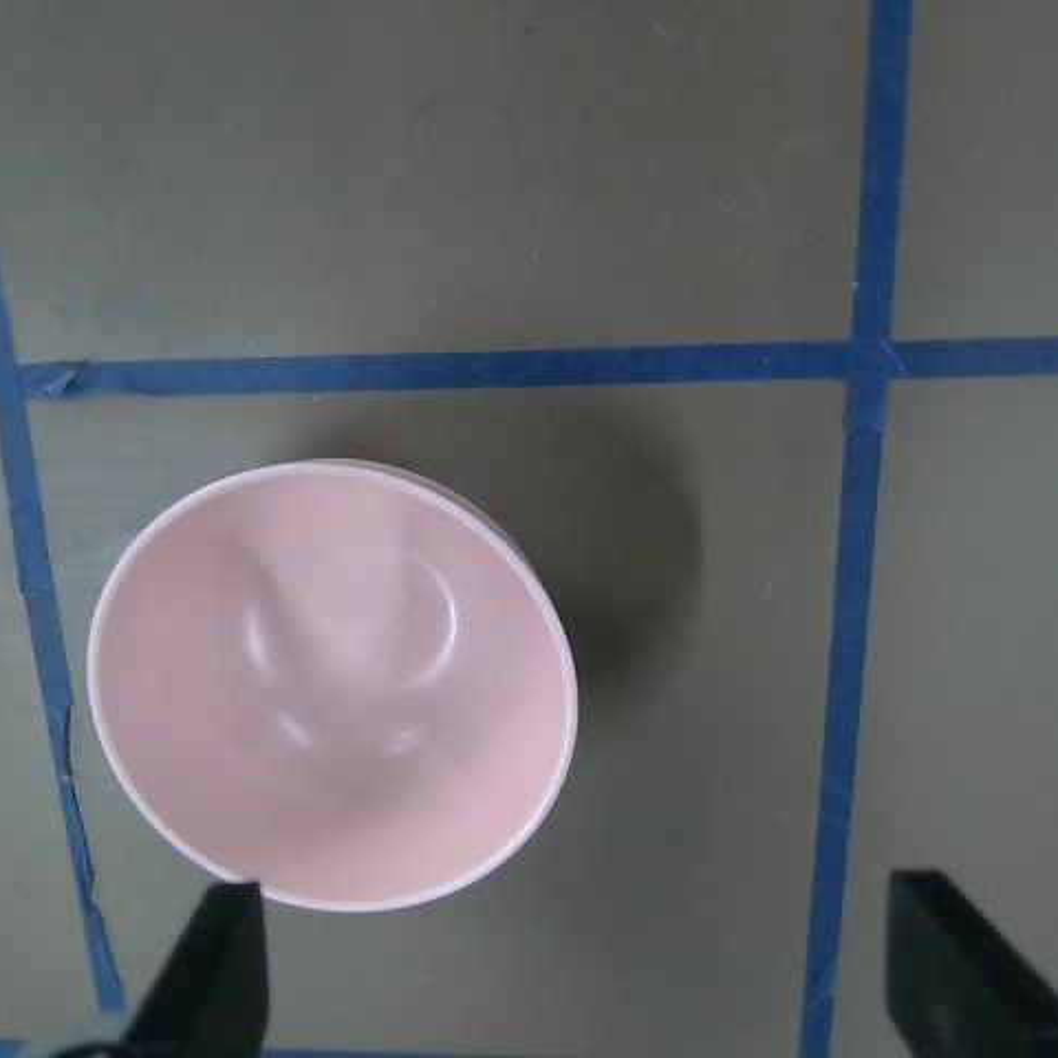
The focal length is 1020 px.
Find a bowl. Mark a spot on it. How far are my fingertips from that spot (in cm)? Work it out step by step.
Where the fingertips would meet: pixel (570, 901), depth ~ 16.0 cm
Bowl: pixel (331, 684), depth ~ 29.9 cm
Forward = object depth - fingertip depth = 29.9 - 16.0 = 13.9 cm
Right of the fingertips ~ -5.9 cm
Down from the fingertips ~ -1.3 cm
Total distance = sqrt(forward**2 + right**2 + down**2) = sqrt(13.9**2 + (-5.9)**2 + (-1.3)**2) = 15.2 cm
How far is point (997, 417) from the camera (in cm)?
26.4
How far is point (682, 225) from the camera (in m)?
0.26
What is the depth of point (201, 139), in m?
0.26
